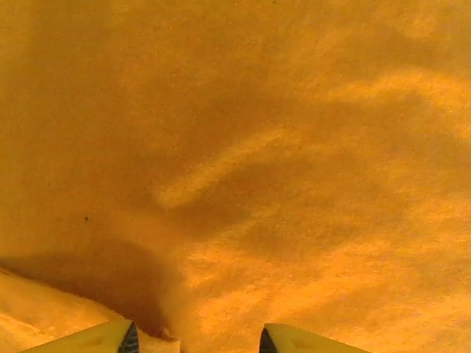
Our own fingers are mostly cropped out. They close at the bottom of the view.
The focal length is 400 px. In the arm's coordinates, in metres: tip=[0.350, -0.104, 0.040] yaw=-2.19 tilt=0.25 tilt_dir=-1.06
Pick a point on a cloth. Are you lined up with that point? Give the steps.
Cloth: pixel (212, 145)
Where the gripper would land: (190, 294)
Gap right in the image ≈ 0.007 m
Gap up in the image ≈ 0.044 m
Image right, in the arm's axes = (cos(yaw), sin(yaw)) = (cos(-2.19), sin(-2.19)) = (-0.580, -0.814)
Image up, in the arm's axes = (-sin(yaw), cos(yaw)) = (0.814, -0.580)
Move = gap right × image right + gap up × image up = 0.007 × (-0.580, -0.814) + 0.044 × (0.814, -0.580) = (0.032, -0.031) m
Goal = tip + move = (0.350, -0.104) + (0.032, -0.031) = (0.382, -0.135) m
Length of the move = √(0.032² + (-0.031)²) = 0.045 m
Lined up (within 0.02 m)? 0.045 ≥ 0.02, so no
